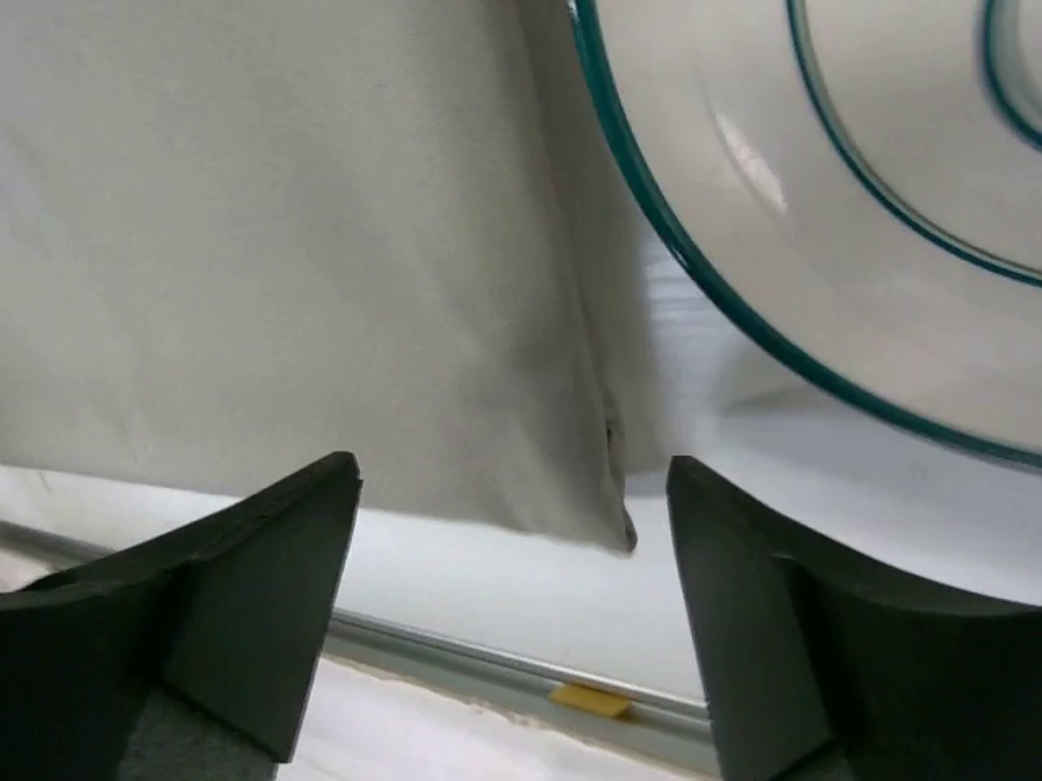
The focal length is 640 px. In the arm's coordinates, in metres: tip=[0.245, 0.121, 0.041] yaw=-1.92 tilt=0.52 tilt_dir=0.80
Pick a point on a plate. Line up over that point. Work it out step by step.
Plate: pixel (831, 158)
Going straight down, the gripper lands at: (548, 419)
Offset right in the picture ≈ 0.048 m
Offset up in the picture ≈ 0.070 m
Picture right, in the arm's axes = (cos(yaw), sin(yaw)) = (cos(-1.92), sin(-1.92)) = (-0.342, -0.940)
Picture up, in the arm's axes = (-sin(yaw), cos(yaw)) = (0.940, -0.342)
Move = offset right * picture right + offset up * picture up = 0.048 * (-0.342, -0.940) + 0.070 * (0.940, -0.342) = (0.049, -0.069) m
Target = tip + move = (0.245, 0.121) + (0.049, -0.069) = (0.294, 0.052) m
Length of the move = sqrt(0.049^2 + (-0.069)^2) = 0.085 m
Lined up before moving (within 0.02 m)? 0.085 >= 0.02, so no
